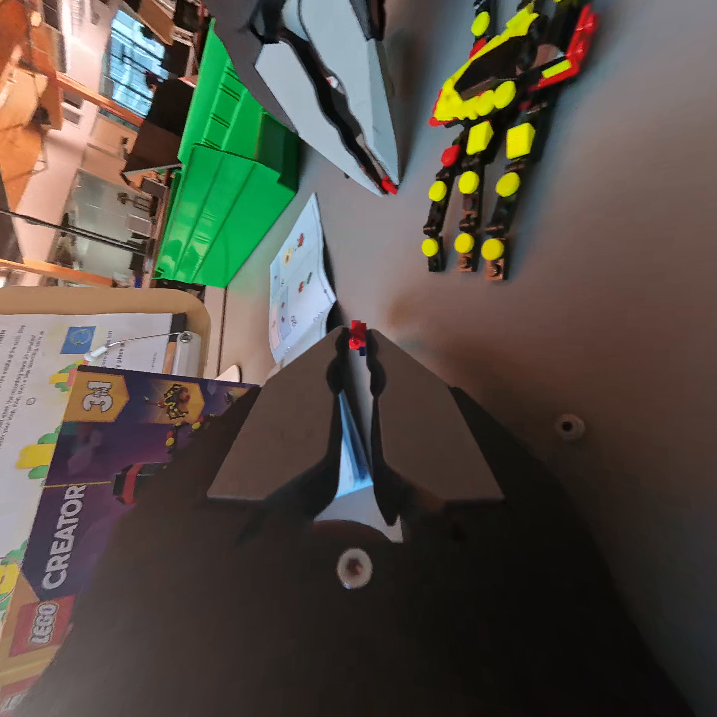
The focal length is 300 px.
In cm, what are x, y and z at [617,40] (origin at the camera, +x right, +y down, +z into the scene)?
(9.1, -11.1, 10.5)

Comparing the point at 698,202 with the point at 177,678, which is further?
the point at 698,202

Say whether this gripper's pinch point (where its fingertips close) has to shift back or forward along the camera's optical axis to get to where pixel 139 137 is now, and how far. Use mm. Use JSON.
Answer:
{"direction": "forward", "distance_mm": 580}

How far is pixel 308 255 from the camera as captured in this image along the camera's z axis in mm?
271

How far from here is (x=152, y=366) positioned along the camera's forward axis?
0.30m

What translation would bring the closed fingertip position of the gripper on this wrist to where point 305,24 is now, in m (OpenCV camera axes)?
(-0.027, -0.156, 0.002)

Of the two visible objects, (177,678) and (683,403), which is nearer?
(177,678)

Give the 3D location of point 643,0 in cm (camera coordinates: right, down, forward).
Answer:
(9.6, -12.0, 10.1)

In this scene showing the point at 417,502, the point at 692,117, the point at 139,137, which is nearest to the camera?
the point at 417,502

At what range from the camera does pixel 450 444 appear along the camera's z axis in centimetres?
7.6

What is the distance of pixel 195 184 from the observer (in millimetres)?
299

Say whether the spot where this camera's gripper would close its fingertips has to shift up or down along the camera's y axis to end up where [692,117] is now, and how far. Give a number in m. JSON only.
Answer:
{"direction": "up", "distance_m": 0.055}

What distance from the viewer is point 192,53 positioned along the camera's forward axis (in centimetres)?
247.8

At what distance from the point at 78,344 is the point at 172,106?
30.93 inches

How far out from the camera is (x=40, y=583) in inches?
6.11

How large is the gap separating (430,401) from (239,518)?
0.06 m

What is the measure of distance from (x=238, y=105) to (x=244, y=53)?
0.31 meters

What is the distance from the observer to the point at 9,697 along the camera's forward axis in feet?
0.45

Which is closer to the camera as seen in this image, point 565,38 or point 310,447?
point 310,447

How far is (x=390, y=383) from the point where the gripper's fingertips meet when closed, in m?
0.06

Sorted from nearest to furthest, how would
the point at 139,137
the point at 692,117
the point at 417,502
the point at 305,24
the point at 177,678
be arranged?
the point at 177,678
the point at 417,502
the point at 692,117
the point at 305,24
the point at 139,137

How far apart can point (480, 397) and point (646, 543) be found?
6.1cm

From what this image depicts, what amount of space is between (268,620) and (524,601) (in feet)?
0.13

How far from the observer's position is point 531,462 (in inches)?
2.83

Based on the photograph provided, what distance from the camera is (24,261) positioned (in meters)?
4.91

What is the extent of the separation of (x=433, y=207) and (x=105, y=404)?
23.5cm

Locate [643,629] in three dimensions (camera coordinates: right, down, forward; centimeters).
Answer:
(7.4, 7.0, 7.8)
